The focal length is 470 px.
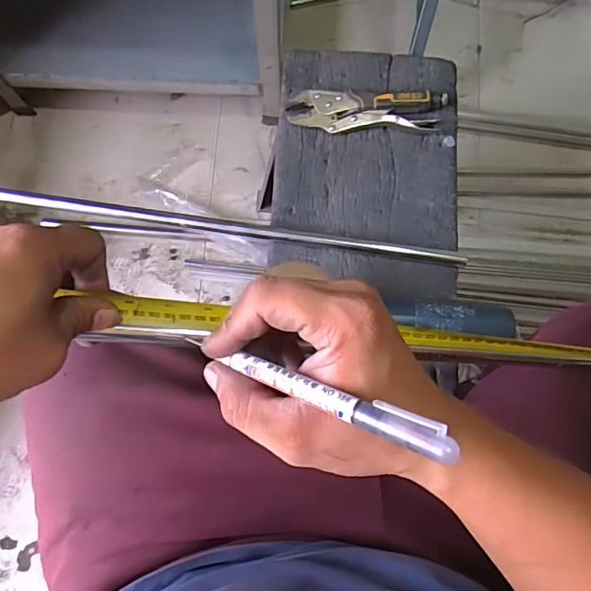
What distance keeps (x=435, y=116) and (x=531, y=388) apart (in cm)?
38.8

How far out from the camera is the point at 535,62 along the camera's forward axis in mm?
1109

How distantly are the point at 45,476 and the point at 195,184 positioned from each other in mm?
736

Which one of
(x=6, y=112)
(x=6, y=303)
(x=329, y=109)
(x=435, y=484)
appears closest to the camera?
(x=6, y=303)

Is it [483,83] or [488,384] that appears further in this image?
[483,83]

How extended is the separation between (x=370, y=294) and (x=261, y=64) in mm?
792

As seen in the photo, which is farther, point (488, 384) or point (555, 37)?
point (555, 37)

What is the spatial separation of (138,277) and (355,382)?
877mm

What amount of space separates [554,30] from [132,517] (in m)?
1.30

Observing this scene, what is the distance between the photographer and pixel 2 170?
1043 mm

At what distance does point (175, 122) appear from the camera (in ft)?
3.53

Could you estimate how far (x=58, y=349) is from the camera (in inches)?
9.83

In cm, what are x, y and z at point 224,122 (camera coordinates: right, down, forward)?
(-16.0, -39.4, 107.6)

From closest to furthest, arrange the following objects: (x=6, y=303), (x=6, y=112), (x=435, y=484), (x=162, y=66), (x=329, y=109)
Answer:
(x=6, y=303) → (x=435, y=484) → (x=329, y=109) → (x=162, y=66) → (x=6, y=112)

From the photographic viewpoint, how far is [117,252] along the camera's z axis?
102.1 cm

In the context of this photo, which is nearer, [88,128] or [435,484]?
[435,484]

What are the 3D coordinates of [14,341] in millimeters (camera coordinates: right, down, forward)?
(-131, 21, 220)

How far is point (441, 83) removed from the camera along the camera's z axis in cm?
66.1

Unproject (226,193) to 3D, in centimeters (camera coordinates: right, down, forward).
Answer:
(-15.3, -22.8, 105.4)

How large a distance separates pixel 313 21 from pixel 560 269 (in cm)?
81.3

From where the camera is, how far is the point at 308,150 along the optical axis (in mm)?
647

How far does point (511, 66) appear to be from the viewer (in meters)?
1.11

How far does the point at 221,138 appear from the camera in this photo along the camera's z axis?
3.517ft
